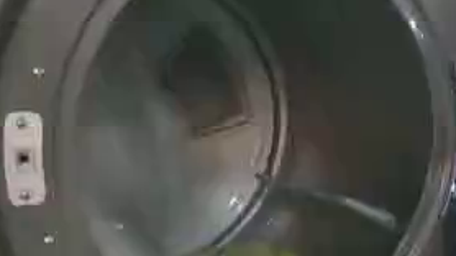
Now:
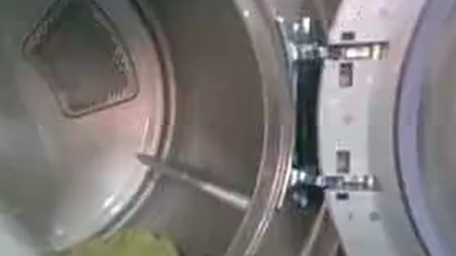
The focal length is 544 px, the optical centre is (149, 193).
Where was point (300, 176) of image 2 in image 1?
out of view
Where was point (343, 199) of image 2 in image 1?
out of view
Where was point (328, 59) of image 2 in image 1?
out of view
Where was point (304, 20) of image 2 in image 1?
out of view
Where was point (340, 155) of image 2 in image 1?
out of view
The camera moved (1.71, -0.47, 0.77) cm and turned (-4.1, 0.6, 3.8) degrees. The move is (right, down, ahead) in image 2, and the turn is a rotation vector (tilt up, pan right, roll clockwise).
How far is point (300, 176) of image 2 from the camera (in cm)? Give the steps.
Same point in image 1: out of view, so can't triangulate
Depth ≈ 4.4 cm
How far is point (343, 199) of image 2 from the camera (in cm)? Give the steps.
Same point in image 1: out of view, so can't triangulate
Depth ≈ 4.1 cm
